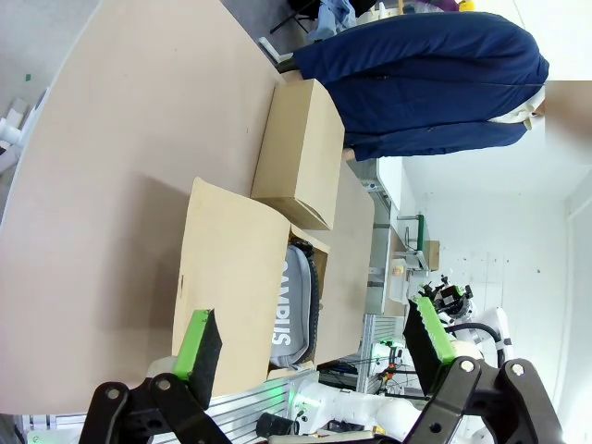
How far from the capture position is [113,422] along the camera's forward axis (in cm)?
7.5

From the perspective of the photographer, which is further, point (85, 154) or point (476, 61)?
point (476, 61)

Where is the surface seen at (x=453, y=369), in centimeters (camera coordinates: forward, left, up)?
(8.9, -4.9, -4.4)

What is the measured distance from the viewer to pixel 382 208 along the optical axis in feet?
7.96

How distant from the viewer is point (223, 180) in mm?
501

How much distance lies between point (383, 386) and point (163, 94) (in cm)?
245.1

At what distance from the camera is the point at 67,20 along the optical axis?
88.2 centimetres

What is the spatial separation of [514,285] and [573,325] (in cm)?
84.7

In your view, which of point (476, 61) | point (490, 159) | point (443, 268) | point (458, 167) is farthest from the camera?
point (443, 268)

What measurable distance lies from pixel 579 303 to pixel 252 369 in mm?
3662

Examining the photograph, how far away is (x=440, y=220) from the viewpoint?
355.0 cm

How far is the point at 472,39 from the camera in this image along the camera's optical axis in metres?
0.69

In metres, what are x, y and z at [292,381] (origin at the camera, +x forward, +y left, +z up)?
(1.006, 0.010, -0.499)

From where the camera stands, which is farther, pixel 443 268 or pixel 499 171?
pixel 443 268

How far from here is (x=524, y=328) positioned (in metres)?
2.79

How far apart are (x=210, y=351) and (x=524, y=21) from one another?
2746 mm

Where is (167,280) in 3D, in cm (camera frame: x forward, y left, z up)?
(40.6, 16.4, -6.9)

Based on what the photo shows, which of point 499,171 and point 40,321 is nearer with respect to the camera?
point 40,321

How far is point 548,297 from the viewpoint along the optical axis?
2.77m

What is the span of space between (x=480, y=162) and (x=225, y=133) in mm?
3096

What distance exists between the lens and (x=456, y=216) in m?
3.47

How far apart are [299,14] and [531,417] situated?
252.9 cm

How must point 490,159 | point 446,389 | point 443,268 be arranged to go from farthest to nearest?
1. point 443,268
2. point 490,159
3. point 446,389
